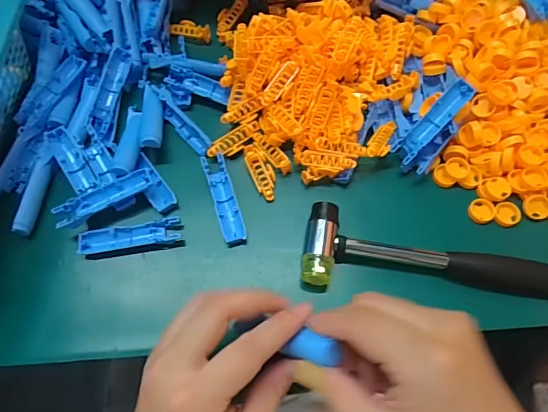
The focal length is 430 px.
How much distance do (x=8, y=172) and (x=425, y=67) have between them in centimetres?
36.7

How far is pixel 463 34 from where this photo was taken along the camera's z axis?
15.00 inches

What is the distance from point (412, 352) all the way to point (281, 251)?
0.542ft

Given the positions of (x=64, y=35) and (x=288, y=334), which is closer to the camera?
(x=288, y=334)

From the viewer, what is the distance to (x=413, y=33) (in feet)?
1.272

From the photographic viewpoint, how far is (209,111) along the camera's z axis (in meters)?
0.403

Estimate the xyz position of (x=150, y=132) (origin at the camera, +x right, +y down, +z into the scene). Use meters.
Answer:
(-0.102, -0.060, 0.350)

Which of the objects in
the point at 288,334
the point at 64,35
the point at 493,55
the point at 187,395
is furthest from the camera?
the point at 64,35

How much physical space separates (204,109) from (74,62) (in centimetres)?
12.1

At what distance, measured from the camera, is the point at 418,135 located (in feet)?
1.150

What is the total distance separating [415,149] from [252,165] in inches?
5.31

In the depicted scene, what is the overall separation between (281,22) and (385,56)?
0.096 meters

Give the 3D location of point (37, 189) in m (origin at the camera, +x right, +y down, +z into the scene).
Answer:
(-0.190, -0.013, 0.343)

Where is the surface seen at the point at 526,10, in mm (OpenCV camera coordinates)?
(222, -172, 376)

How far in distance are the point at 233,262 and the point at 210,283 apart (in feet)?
0.080

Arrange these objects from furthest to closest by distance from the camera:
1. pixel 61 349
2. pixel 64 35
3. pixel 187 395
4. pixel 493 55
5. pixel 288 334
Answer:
pixel 64 35
pixel 493 55
pixel 61 349
pixel 288 334
pixel 187 395

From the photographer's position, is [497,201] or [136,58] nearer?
[497,201]

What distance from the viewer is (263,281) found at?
32.7cm

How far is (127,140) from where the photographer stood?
35.7 centimetres

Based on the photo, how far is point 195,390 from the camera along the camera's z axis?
8.15 inches

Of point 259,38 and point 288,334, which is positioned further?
point 259,38

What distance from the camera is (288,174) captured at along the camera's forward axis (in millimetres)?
369

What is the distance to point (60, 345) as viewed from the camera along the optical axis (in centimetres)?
31.6
